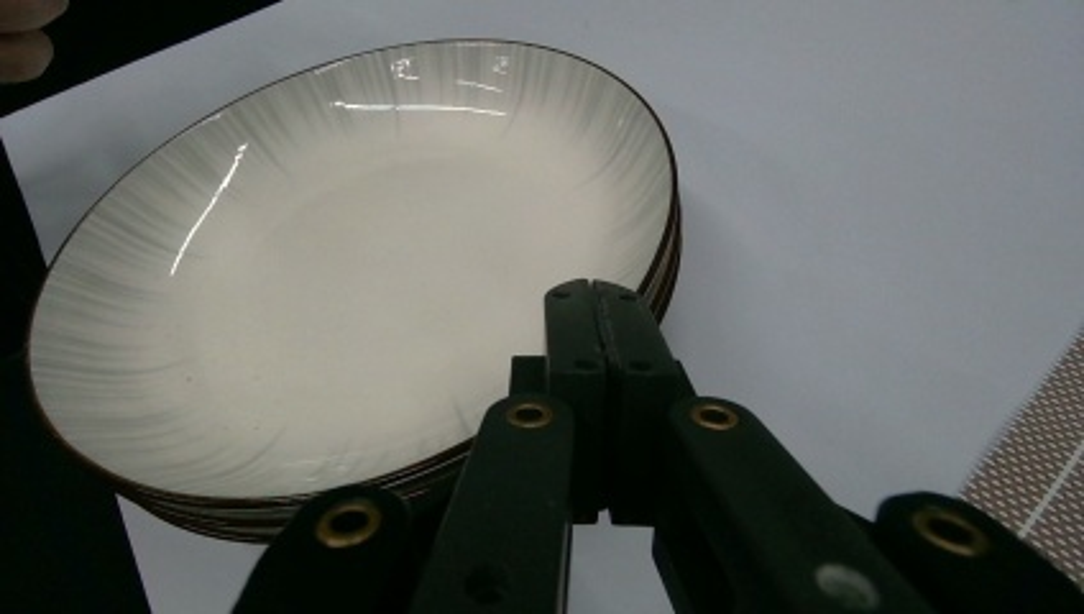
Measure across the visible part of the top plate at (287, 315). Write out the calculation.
Actual size ~ 18.1 cm
Edges: (49, 421), (655, 118)
Apparent size = sqrt((655 - 49)**2 + (421 - 118)**2) = 678 px
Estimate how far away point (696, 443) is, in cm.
6.5
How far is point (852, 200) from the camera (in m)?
0.19
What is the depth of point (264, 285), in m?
0.20
